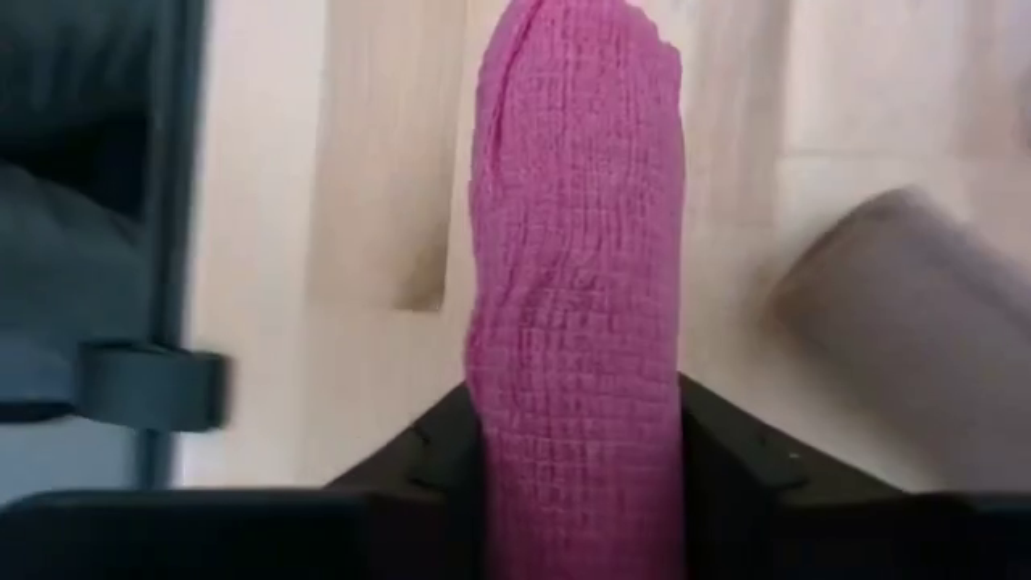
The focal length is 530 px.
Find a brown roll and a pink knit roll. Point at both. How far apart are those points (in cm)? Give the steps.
Brown roll: at (899, 297), depth ~ 13.9 cm
Pink knit roll: at (577, 150), depth ~ 7.7 cm
Difference across the image ~ 9.5 cm
Depth difference = 13.9 - 7.7 = 6.2 cm
Total distance = sqrt(difference across the image**2 + depth difference**2) = sqrt(9.5**2 + 6.2**2) = 11.3 cm
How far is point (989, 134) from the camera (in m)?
0.134
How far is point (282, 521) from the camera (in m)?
0.036
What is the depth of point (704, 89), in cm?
14.7
